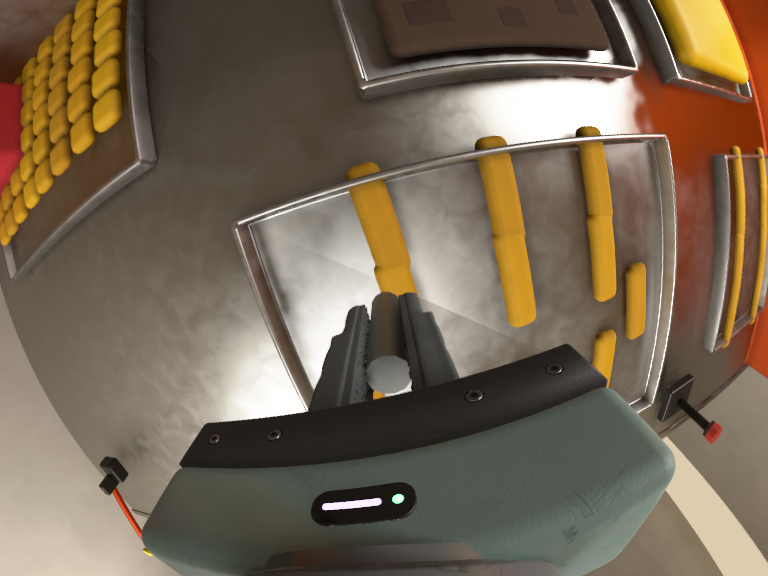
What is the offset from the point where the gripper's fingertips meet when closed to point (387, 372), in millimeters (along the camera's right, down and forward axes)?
(0, 18, -61)

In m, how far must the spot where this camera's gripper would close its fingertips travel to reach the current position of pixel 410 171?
0.291

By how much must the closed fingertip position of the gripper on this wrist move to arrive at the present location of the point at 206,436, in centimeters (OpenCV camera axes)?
(-5.4, 2.6, -11.4)

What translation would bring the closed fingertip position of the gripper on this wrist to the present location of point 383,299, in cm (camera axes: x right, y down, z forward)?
(-0.2, -1.1, 0.3)

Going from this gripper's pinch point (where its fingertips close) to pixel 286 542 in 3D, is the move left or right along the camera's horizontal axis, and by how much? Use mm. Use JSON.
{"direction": "left", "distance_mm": 18}

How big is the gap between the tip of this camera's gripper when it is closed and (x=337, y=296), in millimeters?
330

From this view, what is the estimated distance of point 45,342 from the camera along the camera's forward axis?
56.4 cm

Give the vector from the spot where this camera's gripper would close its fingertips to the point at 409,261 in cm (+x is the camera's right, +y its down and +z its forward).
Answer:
(3.7, -5.8, 27.7)

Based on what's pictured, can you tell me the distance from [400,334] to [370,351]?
0.75 inches

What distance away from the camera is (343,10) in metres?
0.322

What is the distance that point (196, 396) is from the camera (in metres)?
0.591

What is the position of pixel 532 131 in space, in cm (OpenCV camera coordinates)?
(25.6, -27.0, 43.2)

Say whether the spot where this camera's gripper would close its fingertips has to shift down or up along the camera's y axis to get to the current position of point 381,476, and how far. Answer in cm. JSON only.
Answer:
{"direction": "down", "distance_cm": 1.7}

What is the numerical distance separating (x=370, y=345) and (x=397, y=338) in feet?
0.043

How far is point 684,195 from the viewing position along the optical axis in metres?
0.450

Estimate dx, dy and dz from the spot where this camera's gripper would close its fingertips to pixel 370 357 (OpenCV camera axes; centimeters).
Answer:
(-0.7, 1.2, -5.7)

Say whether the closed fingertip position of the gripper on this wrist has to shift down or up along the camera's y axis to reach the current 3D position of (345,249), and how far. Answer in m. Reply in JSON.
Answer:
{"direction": "up", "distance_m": 0.080}

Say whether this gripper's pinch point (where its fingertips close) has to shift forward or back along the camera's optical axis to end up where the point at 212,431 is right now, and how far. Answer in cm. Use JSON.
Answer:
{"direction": "back", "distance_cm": 11.2}

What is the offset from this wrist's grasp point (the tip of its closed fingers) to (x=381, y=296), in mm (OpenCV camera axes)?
(-3, -12, 9)

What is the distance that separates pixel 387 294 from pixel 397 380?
0.080m
